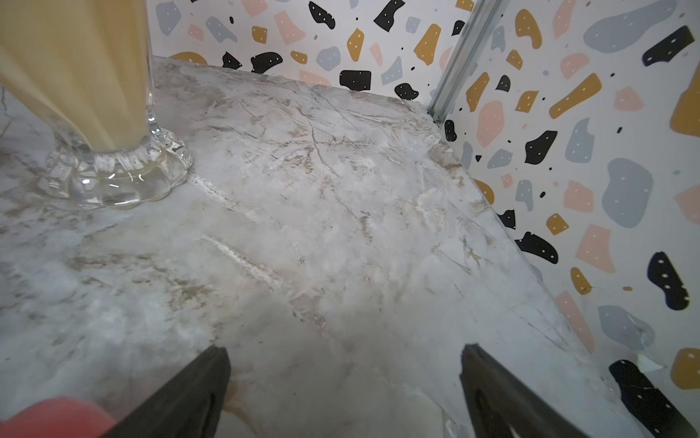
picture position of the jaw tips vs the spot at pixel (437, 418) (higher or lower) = higher
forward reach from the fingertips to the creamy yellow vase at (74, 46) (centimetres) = 7.7
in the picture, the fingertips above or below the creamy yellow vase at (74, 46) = below
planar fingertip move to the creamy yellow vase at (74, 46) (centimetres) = left: 13.2, up: 10.4
